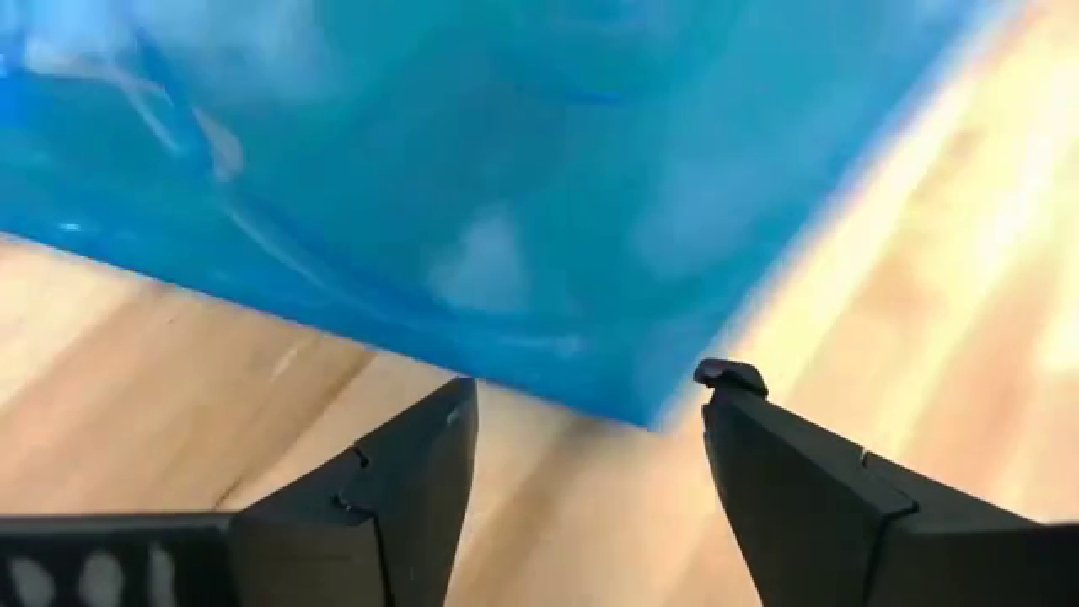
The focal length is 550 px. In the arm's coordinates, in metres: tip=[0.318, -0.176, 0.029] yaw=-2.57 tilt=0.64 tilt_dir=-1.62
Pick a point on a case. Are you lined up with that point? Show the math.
Case: at (506, 186)
Going straight down, the gripper lands at: (546, 402)
Error right in the image ≈ -0.012 m
Error up in the image ≈ 0.052 m
Image right, in the arm's axes = (cos(yaw), sin(yaw)) = (cos(-2.57), sin(-2.57)) = (-0.841, -0.541)
Image up, in the arm's axes = (-sin(yaw), cos(yaw)) = (0.541, -0.841)
Move = error right * image right + error up * image up = -0.012 * (-0.841, -0.541) + 0.052 * (0.541, -0.841) = (0.038, -0.037) m
New position = tip + move = (0.318, -0.176) + (0.038, -0.037) = (0.356, -0.213) m
Distance to move = sqrt(0.038^2 + (-0.037)^2) = 0.053 m
Lined up (within 0.02 m)? 0.053 >= 0.02, so no
